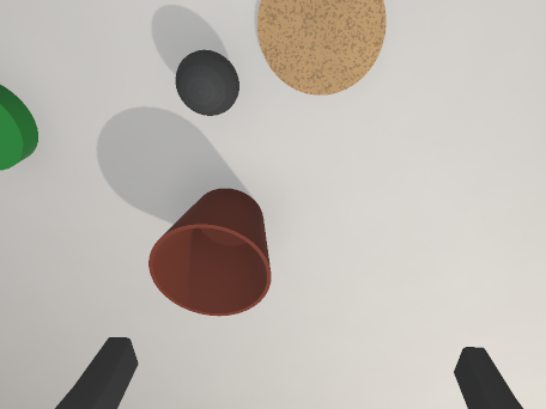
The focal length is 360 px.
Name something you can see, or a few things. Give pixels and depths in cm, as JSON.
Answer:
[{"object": "coaster", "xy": [321, 23], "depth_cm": 24.9}, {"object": "ball", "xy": [207, 83], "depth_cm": 24.0}, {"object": "cup", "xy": [214, 256], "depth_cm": 34.2}]

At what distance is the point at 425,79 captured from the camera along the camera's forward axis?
0.264 meters

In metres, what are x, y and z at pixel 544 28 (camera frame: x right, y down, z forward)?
(0.188, -0.122, 0.239)

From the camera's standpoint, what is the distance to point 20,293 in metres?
0.417

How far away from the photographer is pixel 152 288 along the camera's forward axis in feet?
1.307

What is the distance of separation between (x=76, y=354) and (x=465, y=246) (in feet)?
1.548

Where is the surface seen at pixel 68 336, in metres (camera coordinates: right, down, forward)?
(-0.239, 0.158, 0.450)

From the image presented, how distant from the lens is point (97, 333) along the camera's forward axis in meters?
0.443

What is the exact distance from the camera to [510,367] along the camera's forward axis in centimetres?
42.4

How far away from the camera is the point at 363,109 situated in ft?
0.917

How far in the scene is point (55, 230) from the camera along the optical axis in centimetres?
36.7

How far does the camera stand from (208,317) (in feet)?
1.364

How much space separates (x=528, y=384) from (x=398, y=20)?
48.1cm
